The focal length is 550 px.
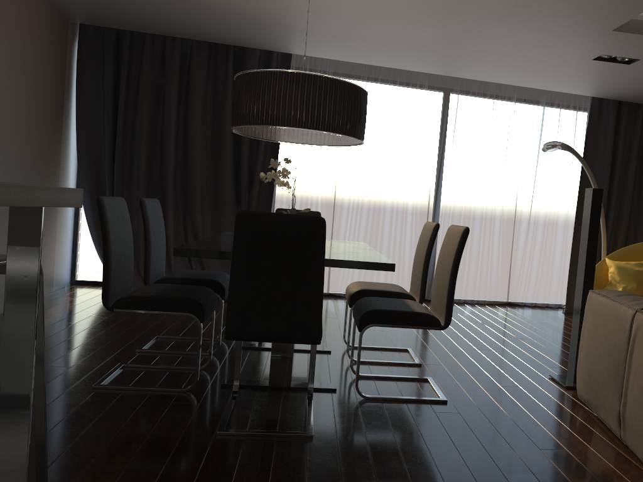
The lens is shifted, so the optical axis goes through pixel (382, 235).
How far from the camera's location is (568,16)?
12.9ft

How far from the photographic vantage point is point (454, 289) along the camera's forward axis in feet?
9.80

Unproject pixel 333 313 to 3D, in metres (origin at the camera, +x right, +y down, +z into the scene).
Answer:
(-0.47, 0.74, 5.27)

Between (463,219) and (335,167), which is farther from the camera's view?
(463,219)

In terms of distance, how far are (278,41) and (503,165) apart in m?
2.95

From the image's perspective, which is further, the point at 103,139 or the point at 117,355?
the point at 103,139

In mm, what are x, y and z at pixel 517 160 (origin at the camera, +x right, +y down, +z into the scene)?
(1619, -891, 6598)

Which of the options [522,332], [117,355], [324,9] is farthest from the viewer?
[522,332]

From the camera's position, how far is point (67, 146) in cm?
527

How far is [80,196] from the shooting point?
1188 millimetres

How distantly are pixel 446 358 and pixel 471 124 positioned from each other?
333cm

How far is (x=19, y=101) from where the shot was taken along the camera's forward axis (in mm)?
4188

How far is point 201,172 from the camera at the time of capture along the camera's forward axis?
5652 mm

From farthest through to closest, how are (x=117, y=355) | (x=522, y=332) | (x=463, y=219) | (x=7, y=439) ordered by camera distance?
(x=463, y=219) → (x=522, y=332) → (x=117, y=355) → (x=7, y=439)

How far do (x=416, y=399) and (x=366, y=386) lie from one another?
33 cm

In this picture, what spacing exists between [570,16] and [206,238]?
292 cm

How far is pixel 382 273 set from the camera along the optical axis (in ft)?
20.7

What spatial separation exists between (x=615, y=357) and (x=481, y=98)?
4.36 meters

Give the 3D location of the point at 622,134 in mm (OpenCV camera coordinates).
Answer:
(2811, -1180, 6458)

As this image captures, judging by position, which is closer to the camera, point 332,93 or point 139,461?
point 139,461

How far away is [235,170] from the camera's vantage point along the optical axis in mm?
5826

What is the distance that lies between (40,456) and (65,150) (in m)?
4.35

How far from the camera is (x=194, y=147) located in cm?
557
